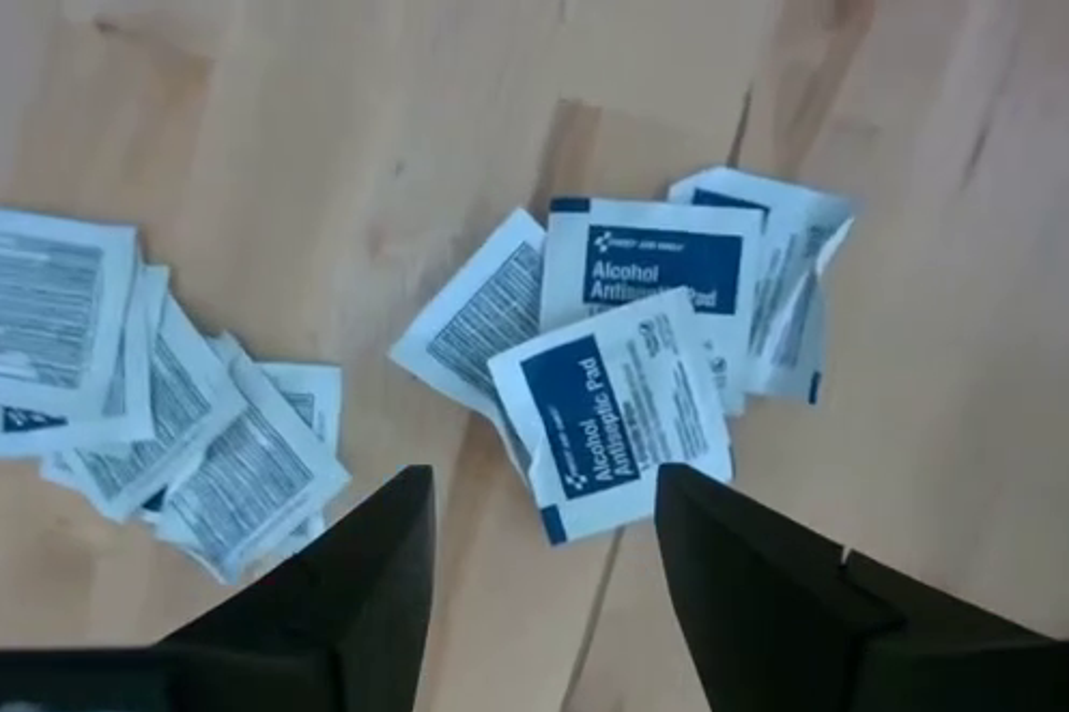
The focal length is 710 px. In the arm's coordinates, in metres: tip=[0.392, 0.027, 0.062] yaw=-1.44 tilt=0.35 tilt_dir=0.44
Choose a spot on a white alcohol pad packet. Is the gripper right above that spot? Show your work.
White alcohol pad packet: pixel (607, 386)
Spot straight below the gripper: (566, 455)
Offset right in the image ≈ 0.009 m
Offset up in the image ≈ 0.017 m
Image right, in the arm's axes = (cos(yaw), sin(yaw)) = (cos(-1.44), sin(-1.44)) = (0.130, -0.991)
Image up, in the arm's axes = (-sin(yaw), cos(yaw)) = (0.991, 0.130)
Move = offset right × image right + offset up × image up = 0.009 × (0.130, -0.991) + 0.017 × (0.991, 0.130) = (0.018, -0.007) m
Target = tip + move = (0.392, 0.027) + (0.018, -0.007) = (0.410, 0.020) m
Length of the move = √(0.018² + (-0.007)²) = 0.019 m
Lined up (within 0.02 m)? 0.019 < 0.02, so yes
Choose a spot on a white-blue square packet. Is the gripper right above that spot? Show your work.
White-blue square packet: pixel (807, 216)
Spot straight below the gripper: (566, 455)
Offset right in the image ≈ 0.057 m
Offset up in the image ≈ 0.058 m
Image right, in the arm's axes = (cos(yaw), sin(yaw)) = (cos(-1.44), sin(-1.44)) = (0.130, -0.991)
Image up, in the arm's axes = (-sin(yaw), cos(yaw)) = (0.991, 0.130)
Move = offset right × image right + offset up × image up = 0.057 × (0.130, -0.991) + 0.058 × (0.991, 0.130) = (0.065, -0.049) m
Target = tip + move = (0.392, 0.027) + (0.065, -0.049) = (0.457, -0.022) m
Length of the move = √(0.065² + (-0.049)²) = 0.081 m
Lined up (within 0.02 m)? 0.081 ≥ 0.02, so no
